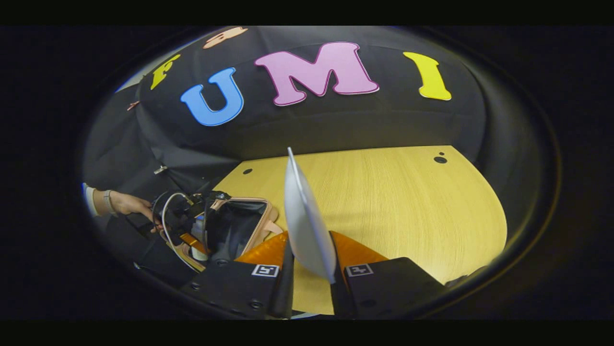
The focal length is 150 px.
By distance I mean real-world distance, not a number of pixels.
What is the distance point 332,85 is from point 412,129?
0.36 metres

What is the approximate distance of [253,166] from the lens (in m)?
0.71

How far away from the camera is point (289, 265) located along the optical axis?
84 mm

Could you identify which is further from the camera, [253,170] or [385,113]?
[253,170]

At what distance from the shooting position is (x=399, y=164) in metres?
0.44

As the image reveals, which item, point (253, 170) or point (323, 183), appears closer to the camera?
point (323, 183)

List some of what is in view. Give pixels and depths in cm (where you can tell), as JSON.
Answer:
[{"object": "white tube", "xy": [307, 216]}, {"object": "suitcase", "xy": [239, 224], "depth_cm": 38.2}, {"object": "yellow wooden table", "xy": [393, 206], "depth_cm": 31.7}]

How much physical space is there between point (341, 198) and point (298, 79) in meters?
0.45

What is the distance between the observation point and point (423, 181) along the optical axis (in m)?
0.34

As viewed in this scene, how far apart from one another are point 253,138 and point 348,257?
0.63 m

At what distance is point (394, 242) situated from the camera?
24.1 cm

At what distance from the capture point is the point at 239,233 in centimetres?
35.0

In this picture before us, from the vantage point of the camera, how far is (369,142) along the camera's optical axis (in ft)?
1.73

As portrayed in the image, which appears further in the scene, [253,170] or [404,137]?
[253,170]

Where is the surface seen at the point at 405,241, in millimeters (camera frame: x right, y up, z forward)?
(211, -140, 230)

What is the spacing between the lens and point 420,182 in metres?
0.35

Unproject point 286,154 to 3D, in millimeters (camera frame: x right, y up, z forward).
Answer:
(-97, 156, 665)

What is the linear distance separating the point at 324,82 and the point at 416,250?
1.891 ft
